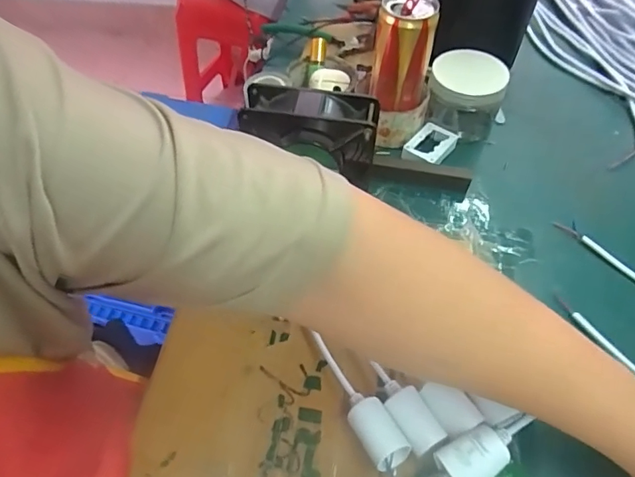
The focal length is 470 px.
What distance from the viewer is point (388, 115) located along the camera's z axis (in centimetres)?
50.3

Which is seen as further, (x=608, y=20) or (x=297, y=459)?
(x=608, y=20)

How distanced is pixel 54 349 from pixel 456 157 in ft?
1.48

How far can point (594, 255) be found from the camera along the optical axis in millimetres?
444

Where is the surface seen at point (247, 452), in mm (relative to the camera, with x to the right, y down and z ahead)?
(-52, 157, 348)

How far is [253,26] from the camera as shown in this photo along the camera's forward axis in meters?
1.23

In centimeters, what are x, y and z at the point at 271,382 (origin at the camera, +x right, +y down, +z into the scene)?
(-3.7, 11.5, 38.0)

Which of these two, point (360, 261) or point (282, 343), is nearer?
point (360, 261)

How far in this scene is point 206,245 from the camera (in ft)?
0.78

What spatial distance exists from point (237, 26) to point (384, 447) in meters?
1.19

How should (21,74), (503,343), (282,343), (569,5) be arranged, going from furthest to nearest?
(569,5) > (282,343) > (503,343) > (21,74)

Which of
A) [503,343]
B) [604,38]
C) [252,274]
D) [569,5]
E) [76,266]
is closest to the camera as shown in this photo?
[76,266]

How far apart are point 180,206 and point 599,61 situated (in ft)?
2.06

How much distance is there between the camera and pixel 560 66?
635 millimetres

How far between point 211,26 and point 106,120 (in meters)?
1.20

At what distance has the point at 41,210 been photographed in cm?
20.1

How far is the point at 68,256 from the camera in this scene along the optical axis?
0.718 feet

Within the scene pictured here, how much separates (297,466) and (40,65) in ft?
0.97

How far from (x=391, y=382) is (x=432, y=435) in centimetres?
4.7

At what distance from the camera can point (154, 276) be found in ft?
0.79

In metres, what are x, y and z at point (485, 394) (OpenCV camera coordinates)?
(0.109, 0.101, 0.308)

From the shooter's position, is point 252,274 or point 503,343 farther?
point 503,343

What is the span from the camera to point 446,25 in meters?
0.64
